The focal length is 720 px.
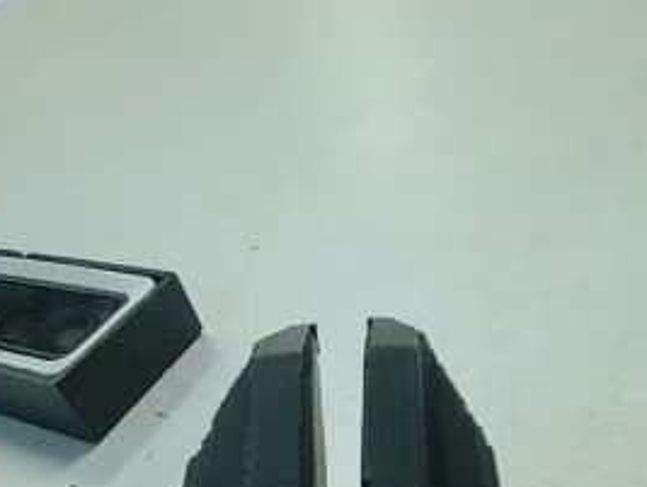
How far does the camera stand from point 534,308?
18.2 centimetres

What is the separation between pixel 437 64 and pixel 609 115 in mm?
106

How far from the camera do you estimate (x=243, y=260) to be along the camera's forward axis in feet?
0.80

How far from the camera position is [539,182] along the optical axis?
0.764 ft

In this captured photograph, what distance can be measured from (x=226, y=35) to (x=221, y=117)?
0.14 m

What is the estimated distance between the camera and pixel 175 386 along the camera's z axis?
196mm

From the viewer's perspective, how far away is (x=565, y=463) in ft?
0.45

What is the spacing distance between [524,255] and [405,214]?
50 mm

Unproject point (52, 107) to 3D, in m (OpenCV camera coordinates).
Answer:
(-0.166, -0.081, 0.466)

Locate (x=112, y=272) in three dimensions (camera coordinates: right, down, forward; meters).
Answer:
(-0.062, 0.009, 0.214)

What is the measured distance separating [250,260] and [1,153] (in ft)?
0.78

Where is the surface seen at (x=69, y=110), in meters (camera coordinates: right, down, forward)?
(-0.151, -0.077, 0.452)

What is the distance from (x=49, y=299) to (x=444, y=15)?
273 mm

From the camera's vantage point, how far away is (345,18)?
45.0 centimetres

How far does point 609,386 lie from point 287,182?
0.536ft

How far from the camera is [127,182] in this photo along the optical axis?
331mm

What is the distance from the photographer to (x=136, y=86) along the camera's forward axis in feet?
1.49

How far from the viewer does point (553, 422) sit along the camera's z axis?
0.15 m
